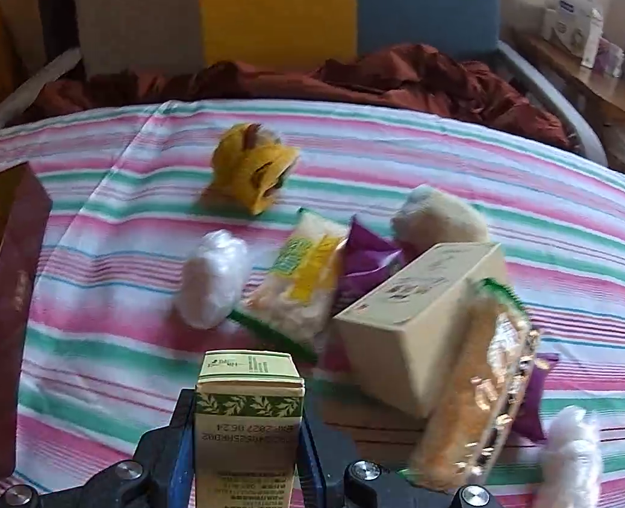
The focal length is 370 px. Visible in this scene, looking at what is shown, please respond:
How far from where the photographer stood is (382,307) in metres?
0.18

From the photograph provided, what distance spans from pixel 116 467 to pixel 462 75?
0.67m

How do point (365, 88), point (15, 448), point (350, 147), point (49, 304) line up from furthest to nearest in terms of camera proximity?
point (365, 88)
point (350, 147)
point (49, 304)
point (15, 448)

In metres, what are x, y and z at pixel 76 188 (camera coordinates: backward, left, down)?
(-0.311, 0.229, -0.072)

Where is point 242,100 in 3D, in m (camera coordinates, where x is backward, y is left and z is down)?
(-0.425, 0.078, -0.191)

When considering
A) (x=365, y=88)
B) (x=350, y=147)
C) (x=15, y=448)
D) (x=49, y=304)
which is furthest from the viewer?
(x=365, y=88)

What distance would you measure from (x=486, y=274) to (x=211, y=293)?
151 mm

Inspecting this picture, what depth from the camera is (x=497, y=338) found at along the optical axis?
16.0cm

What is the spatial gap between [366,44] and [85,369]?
34.99 inches

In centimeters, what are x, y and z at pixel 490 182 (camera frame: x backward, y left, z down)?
(-34.7, -18.5, -7.7)

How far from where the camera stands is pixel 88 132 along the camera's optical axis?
387 millimetres

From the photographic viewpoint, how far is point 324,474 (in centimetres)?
7.2

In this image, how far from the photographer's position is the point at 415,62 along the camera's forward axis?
1.740ft

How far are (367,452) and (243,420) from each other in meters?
0.12

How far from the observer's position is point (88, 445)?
16.0 cm

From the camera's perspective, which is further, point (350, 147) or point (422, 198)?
point (350, 147)

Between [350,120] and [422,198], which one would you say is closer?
[422,198]

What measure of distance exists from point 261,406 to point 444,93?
1.995ft

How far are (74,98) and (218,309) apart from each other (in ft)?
1.75

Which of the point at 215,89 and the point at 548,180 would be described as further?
the point at 215,89

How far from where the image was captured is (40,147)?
1.240 feet

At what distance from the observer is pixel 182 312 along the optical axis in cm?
21.1

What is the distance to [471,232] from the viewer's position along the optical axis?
241 mm
